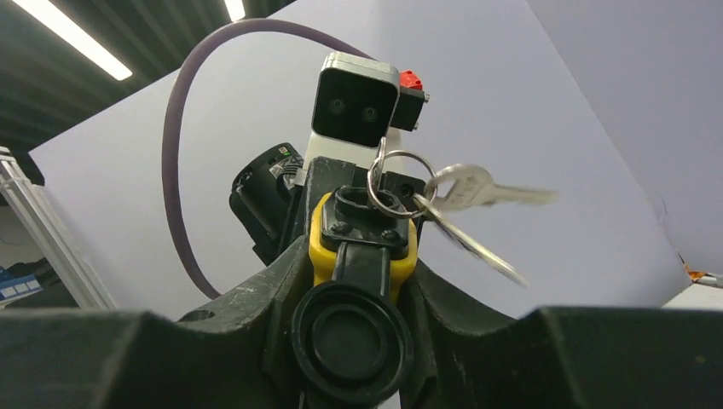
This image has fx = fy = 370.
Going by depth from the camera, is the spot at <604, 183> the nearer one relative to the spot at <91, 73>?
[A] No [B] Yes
B
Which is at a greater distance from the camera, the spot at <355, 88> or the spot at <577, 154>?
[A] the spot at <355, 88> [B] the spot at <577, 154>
B
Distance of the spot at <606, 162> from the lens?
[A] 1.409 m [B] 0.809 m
B
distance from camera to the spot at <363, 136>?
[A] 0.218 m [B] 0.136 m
A
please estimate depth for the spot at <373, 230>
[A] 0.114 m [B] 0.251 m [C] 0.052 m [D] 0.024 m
A
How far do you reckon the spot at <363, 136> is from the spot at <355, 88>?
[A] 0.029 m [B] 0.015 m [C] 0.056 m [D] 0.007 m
A
